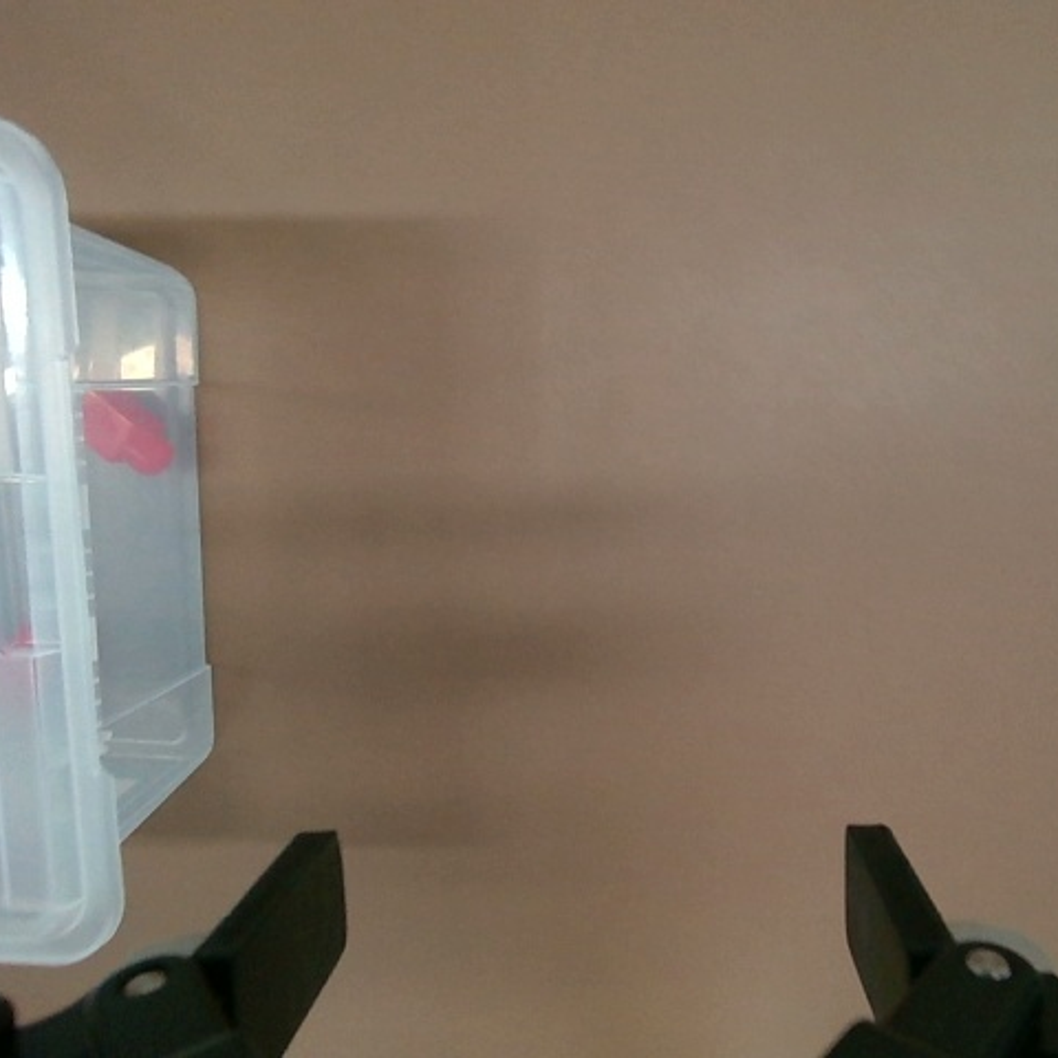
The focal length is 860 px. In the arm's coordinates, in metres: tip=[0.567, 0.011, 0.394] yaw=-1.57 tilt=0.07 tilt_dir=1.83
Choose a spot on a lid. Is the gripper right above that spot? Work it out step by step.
Lid: at (31, 865)
Where the gripper would land: (669, 544)
Offset right in the picture ≈ -0.298 m
Offset up in the picture ≈ -0.126 m
Picture right, in the arm's axes = (cos(yaw), sin(yaw)) = (cos(-1.57), sin(-1.57)) = (0.001, -1.000)
Picture up, in the arm's axes = (-sin(yaw), cos(yaw)) = (1.000, 0.001)
Move = offset right × picture right + offset up × picture up = -0.298 × (0.001, -1.000) + (-0.126) × (1.000, 0.001) = (-0.126, 0.298) m
Goal = tip + move = (0.567, 0.011) + (-0.126, 0.298) = (0.441, 0.309) m
Distance to move = √((-0.126)² + 0.298²) = 0.324 m
Lined up (within 0.02 m)? 0.324 ≥ 0.02, so no
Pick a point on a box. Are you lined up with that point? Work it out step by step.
Box: at (76, 673)
Where the gripper would land: (669, 544)
Offset right in the picture ≈ -0.262 m
Offset up in the picture ≈ -0.030 m
Picture right, in the arm's axes = (cos(yaw), sin(yaw)) = (cos(-1.57), sin(-1.57)) = (0.001, -1.000)
Picture up, in the arm's axes = (-sin(yaw), cos(yaw)) = (1.000, 0.001)
Move = offset right × picture right + offset up × picture up = -0.262 × (0.001, -1.000) + (-0.030) × (1.000, 0.001) = (-0.030, 0.262) m
Goal = tip + move = (0.567, 0.011) + (-0.030, 0.262) = (0.537, 0.273) m
Distance to move = √((-0.030)² + 0.262²) = 0.264 m
Lined up (within 0.02 m)? 0.264 ≥ 0.02, so no
